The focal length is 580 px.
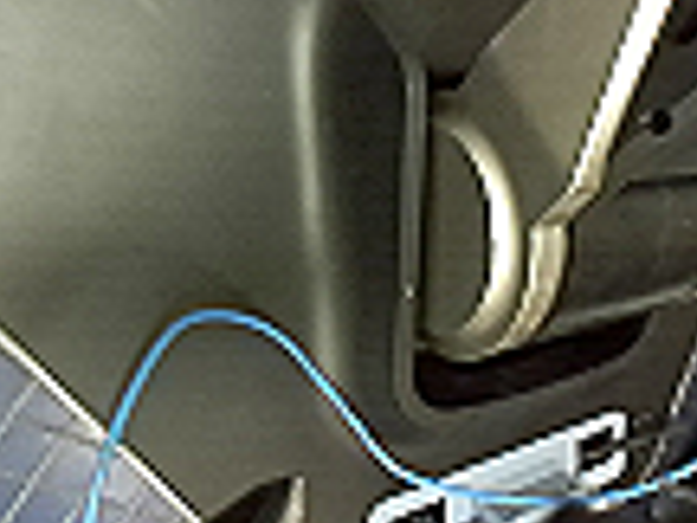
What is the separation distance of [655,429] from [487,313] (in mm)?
287

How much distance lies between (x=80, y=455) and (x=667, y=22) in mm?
595

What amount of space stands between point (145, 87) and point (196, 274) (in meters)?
0.080

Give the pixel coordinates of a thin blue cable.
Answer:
[332, 397]

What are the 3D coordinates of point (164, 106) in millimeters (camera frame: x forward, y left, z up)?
(243, 75, 63)

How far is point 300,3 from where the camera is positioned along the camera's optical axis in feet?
0.865

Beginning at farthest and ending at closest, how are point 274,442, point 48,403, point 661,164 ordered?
point 48,403 > point 274,442 > point 661,164

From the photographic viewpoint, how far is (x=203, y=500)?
0.269 m

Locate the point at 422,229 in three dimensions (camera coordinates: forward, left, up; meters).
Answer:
(0.273, -0.035, 0.015)

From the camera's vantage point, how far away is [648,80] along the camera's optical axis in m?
0.192

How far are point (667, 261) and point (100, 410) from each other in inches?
10.36

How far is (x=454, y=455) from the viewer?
0.343 m

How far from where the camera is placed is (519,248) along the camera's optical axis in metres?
0.229

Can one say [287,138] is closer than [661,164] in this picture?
No

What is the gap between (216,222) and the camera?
25.9 cm

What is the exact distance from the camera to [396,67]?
24.8cm

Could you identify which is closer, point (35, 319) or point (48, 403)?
point (35, 319)

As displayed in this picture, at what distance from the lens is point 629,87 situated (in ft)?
0.644
